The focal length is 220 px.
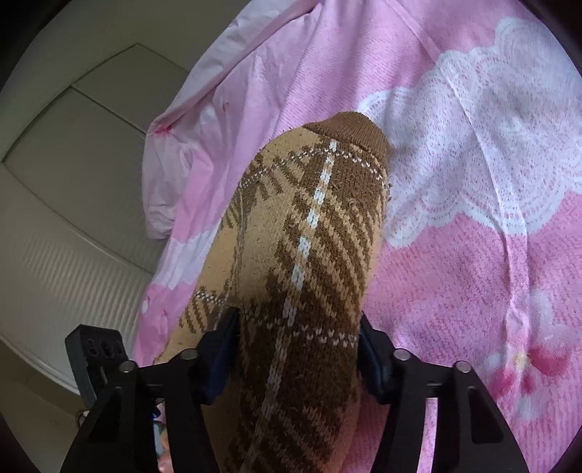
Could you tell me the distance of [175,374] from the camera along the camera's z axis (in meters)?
0.062

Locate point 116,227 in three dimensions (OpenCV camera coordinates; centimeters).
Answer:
(-113.3, -14.9, 110.8)

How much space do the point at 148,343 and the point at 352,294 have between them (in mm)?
622

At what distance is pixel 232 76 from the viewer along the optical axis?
1.010ft

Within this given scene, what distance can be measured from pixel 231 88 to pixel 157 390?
43.8 cm

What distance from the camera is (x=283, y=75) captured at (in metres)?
0.209

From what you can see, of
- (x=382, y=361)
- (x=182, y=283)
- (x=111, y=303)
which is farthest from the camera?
(x=111, y=303)

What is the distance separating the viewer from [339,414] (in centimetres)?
7.2

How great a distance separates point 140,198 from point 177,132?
103.0 centimetres

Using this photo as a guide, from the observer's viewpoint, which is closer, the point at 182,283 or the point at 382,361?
the point at 382,361

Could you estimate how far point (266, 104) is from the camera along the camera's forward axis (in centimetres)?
26.9

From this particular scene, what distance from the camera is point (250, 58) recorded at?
265 mm

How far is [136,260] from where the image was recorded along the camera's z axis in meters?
1.195

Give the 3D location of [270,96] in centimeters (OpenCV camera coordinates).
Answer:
(-3.2, -21.3, 25.9)

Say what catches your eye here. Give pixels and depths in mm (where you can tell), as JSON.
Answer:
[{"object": "pale floor", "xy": [54, 218]}, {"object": "bedspread", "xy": [472, 255]}, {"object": "sweater", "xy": [312, 225], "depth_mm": 94}]

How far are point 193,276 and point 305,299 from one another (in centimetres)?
29.9

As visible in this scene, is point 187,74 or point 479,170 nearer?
point 479,170

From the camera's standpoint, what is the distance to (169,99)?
1443 mm
